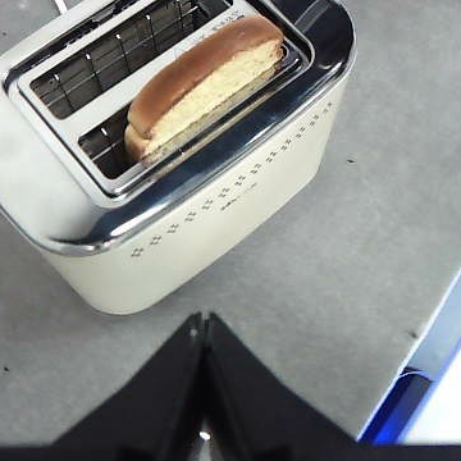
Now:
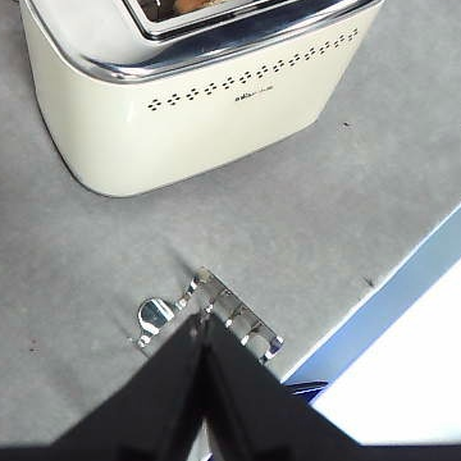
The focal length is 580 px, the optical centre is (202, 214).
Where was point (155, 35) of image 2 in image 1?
[118, 191]
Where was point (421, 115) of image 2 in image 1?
[430, 128]
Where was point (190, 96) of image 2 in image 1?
[171, 231]
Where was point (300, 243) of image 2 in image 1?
[330, 308]
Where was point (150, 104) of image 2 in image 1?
[133, 253]
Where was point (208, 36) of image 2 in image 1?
[170, 178]
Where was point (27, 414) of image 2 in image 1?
out of view
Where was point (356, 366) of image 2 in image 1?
[418, 430]
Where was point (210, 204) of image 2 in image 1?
[229, 289]
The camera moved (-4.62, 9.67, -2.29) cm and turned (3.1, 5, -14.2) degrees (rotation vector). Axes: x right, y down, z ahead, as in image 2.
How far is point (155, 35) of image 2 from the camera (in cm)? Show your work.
In image 1: (118, 191)
Lens distortion: small
Without the rotation = (118, 191) rotated by (-3.1, -5, 14.2) degrees = (71, 195)
Shift in y = 195 - 35 = 160 px
Pixels from centre = 195 - 214 = -19 px
Depth = (focal length * move down - pixels from centre * move ahead) / shift = (580 * 9.67 - (-19) * (-2.29)) / 160 = (5608.6 - 43.51) / 160 = 5565.09 / 160 = 34.8 cm
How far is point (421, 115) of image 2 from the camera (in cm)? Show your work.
In image 1: (430, 128)
Lens distortion: small
Without the rotation = (430, 128) rotated by (-3.1, -5, 14.2) degrees = (383, 212)
Shift in y = 212 - 115 = 97 px
Pixels from centre = 212 - 214 = -2 px
Depth = (focal length * move down - pixels from centre * move ahead) / shift = (580 * 9.67 - (-2) * (-2.29)) / 97 = (5608.6 - 4.58) / 97 = 5604.02 / 97 = 57.8 cm
